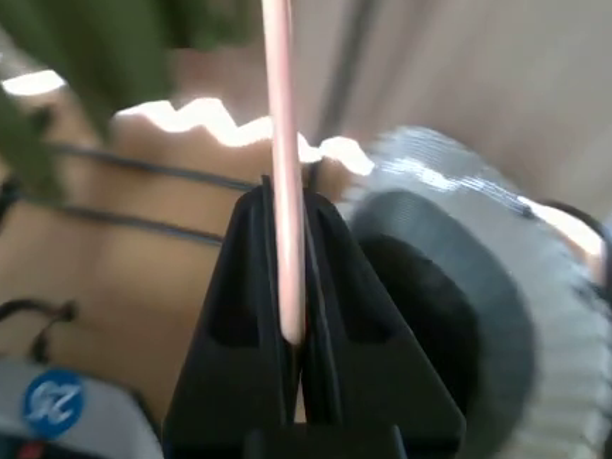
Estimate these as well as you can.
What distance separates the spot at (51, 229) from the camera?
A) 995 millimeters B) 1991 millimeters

A

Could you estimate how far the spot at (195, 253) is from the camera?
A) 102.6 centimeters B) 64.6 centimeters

A

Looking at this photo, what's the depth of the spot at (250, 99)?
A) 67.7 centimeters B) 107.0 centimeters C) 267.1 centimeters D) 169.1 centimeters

B

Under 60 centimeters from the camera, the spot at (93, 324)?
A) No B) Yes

A

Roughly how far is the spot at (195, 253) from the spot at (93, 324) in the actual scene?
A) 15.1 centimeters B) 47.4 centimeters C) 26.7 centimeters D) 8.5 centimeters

C

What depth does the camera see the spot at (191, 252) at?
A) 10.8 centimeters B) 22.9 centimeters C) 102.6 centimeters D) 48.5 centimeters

C

